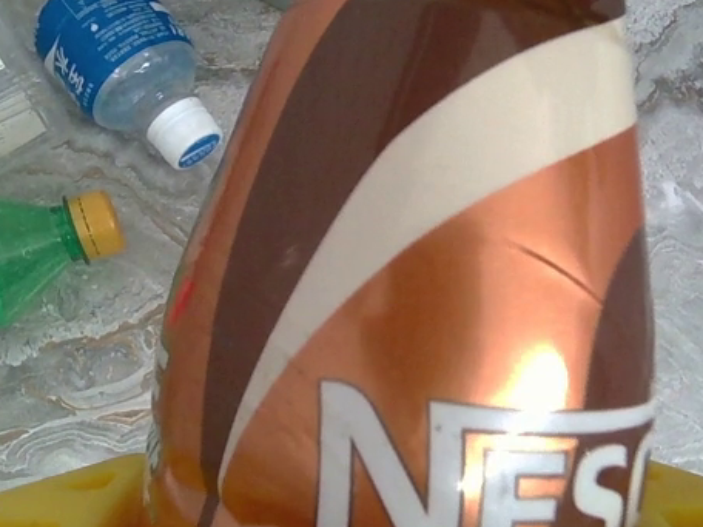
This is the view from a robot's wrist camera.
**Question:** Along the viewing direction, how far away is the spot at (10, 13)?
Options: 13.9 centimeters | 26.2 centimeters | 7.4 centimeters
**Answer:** 26.2 centimeters

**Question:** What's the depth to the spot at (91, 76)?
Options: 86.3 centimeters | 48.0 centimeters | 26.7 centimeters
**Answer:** 26.7 centimeters

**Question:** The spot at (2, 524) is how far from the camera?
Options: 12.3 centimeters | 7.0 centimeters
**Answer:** 7.0 centimeters

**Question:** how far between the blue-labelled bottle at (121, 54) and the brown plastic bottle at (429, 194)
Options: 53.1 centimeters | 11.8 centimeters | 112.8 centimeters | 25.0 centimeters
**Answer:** 25.0 centimeters

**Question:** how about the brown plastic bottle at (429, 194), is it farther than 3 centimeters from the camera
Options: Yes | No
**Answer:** Yes

